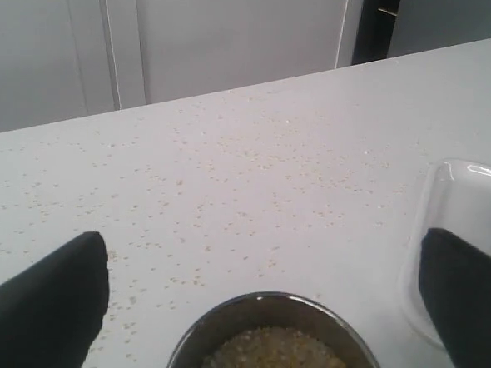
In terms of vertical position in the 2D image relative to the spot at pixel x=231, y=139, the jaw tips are further down.
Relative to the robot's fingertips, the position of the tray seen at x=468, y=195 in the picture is higher.
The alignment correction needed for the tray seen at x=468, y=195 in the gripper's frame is 0.166 m to the right and 0.078 m down.
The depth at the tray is 0.330 m.
